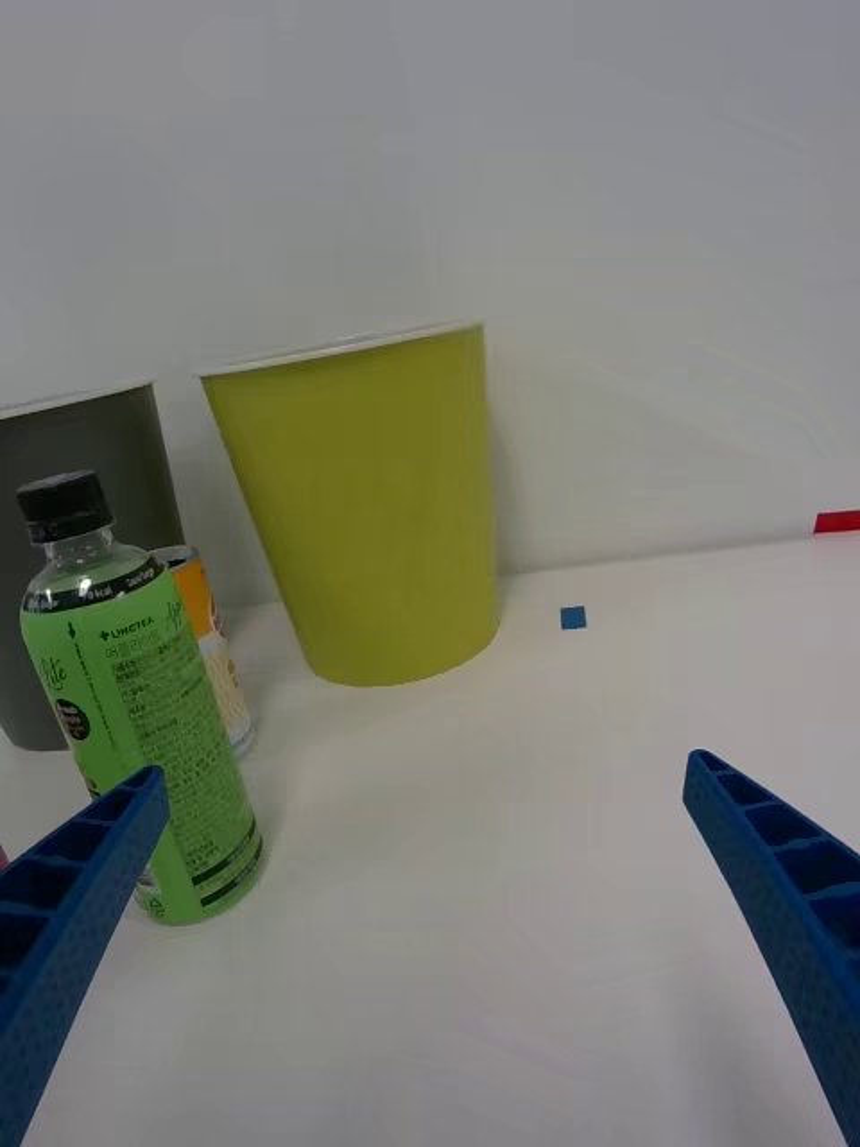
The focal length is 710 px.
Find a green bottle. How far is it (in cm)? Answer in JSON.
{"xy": [115, 647], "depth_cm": 26.5}
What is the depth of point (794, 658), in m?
0.443
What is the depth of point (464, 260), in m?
0.550
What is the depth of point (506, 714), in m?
0.442
